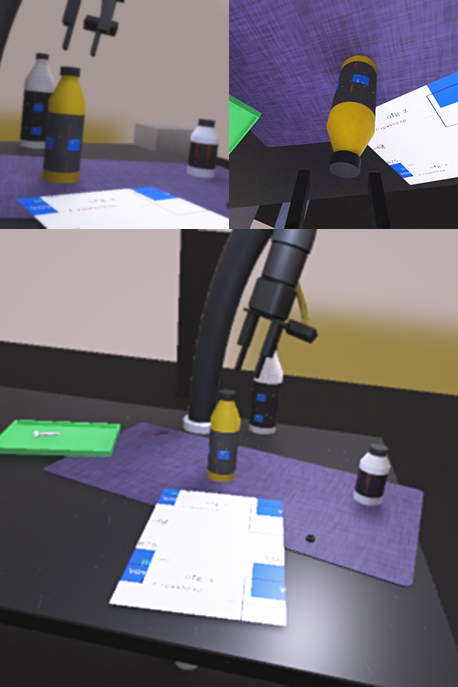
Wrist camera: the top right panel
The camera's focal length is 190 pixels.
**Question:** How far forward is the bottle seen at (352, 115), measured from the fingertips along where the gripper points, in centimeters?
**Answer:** Still 7.8 centimeters.

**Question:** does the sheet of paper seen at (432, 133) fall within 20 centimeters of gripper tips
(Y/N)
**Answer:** N

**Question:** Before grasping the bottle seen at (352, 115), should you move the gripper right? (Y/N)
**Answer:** Y

